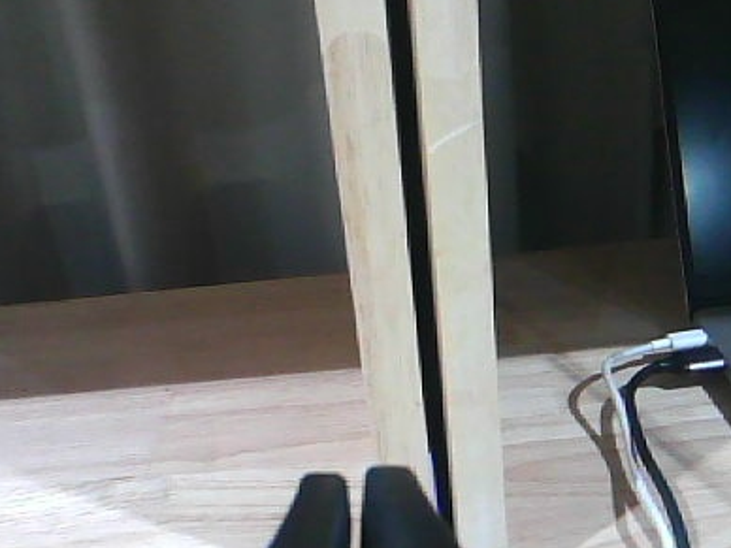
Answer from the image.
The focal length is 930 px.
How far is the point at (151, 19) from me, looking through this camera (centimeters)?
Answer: It's about 62.9 centimeters away.
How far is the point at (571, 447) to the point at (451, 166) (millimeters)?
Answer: About 191 millimeters.
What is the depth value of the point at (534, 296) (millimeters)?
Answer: 550 millimeters from the camera.
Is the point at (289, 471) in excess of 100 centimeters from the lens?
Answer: No.
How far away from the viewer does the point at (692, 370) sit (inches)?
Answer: Roughly 17.4 inches from the viewpoint.
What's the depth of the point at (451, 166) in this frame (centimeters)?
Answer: Somewhere near 26.8 centimeters.
